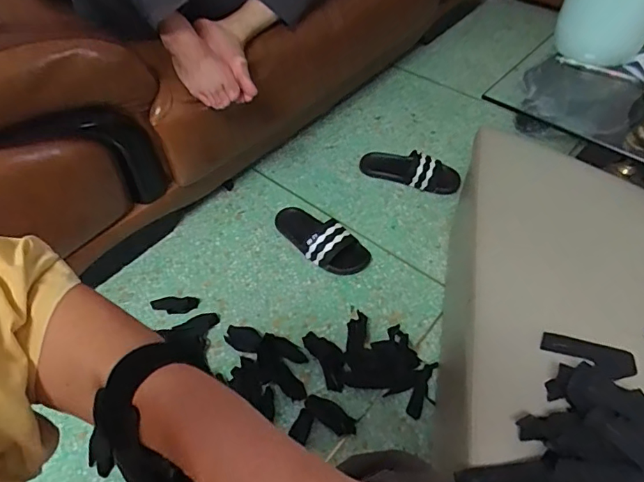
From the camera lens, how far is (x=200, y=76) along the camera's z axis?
0.888 metres

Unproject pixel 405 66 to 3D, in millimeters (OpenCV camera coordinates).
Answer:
(271, -563, 1542)

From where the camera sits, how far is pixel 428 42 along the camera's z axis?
1645 mm

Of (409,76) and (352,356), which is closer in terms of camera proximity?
(352,356)

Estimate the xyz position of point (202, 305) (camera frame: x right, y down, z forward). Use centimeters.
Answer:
(-25.7, 13.8, 102.6)

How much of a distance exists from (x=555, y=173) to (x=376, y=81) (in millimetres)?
884

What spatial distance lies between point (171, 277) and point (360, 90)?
2.659ft

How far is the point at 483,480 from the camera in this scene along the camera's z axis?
19.90 inches

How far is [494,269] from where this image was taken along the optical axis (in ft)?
2.164

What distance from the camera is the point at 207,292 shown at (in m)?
1.045

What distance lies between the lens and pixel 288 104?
1.121 metres

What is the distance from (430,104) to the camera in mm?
1441

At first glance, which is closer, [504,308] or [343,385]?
[504,308]

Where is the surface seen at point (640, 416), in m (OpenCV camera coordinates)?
(0.333, 0.183, 0.499)

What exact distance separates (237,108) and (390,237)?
459 mm

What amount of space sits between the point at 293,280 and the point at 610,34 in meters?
0.771

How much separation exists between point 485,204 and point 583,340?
24.9 cm

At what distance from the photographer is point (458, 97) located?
1.488 meters

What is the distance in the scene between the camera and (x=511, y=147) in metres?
0.782

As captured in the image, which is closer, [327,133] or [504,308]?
[504,308]

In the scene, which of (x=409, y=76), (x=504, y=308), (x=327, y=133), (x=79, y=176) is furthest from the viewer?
(x=409, y=76)

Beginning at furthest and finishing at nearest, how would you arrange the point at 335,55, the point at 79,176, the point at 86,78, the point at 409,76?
the point at 409,76 > the point at 335,55 > the point at 79,176 > the point at 86,78

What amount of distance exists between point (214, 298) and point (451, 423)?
0.537 meters
